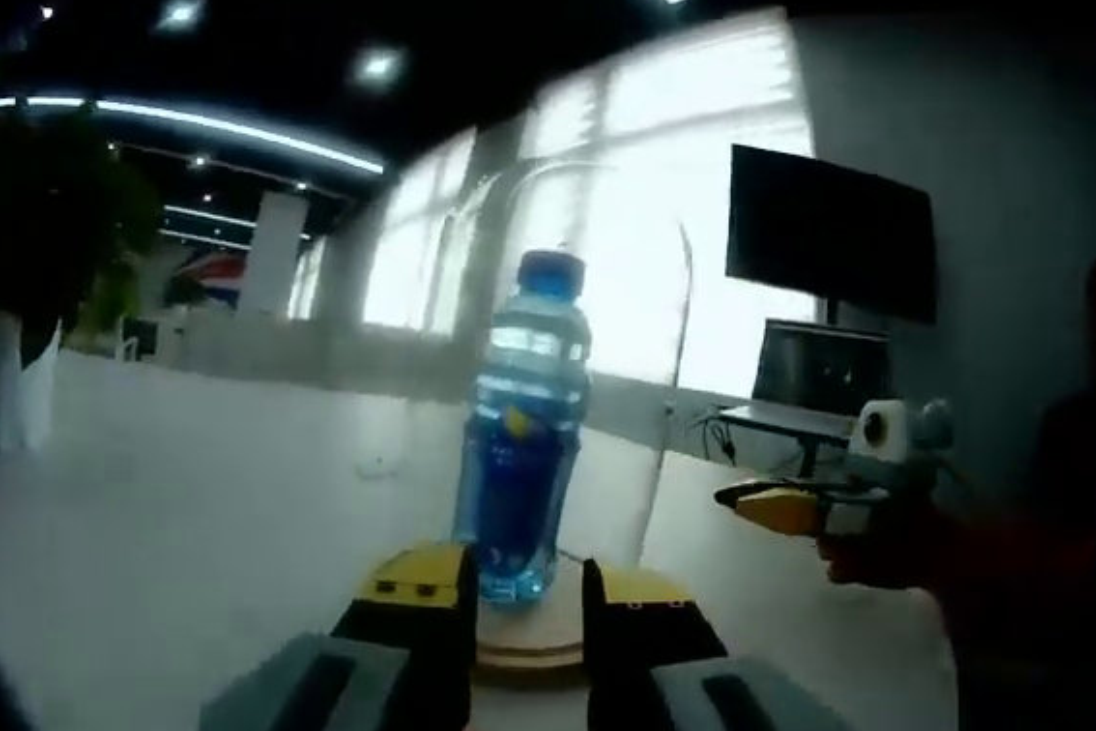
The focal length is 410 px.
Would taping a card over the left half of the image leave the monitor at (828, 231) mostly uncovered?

Yes.

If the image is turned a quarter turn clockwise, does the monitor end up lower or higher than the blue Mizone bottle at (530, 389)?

Lower.

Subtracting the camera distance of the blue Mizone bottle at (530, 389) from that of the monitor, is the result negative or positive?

Positive.

